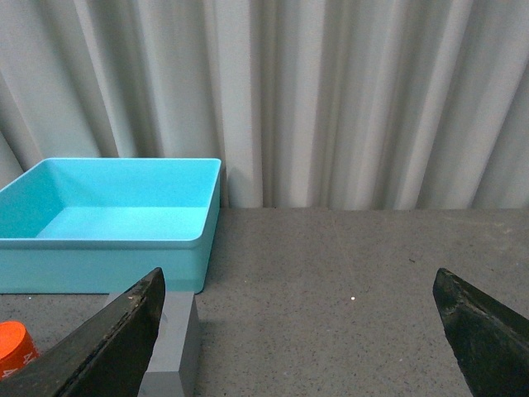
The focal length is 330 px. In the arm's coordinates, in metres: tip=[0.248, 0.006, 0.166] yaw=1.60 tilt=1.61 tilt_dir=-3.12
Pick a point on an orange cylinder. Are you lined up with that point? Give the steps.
Orange cylinder: at (15, 348)
Going straight down, the gripper lands: below the picture
Gap right in the picture ≈ -0.229 m
Gap up in the picture ≈ 0.115 m
Picture right, in the arm's axes = (cos(yaw), sin(yaw)) = (cos(1.60), sin(1.60)) = (-0.029, 1.000)
Picture up, in the arm's axes = (-sin(yaw), cos(yaw)) = (-1.000, -0.029)
Move = gap right × picture right + gap up × picture up = -0.229 × (-0.029, 1.000) + 0.115 × (-1.000, -0.029) = (-0.108, -0.232) m
New position = tip + move = (0.248, 0.006) + (-0.108, -0.232) = (0.140, -0.226) m
Length of the move = √((-0.108)² + (-0.232)²) = 0.256 m
Lined up (within 0.02 m)? 0.256 ≥ 0.02, so no
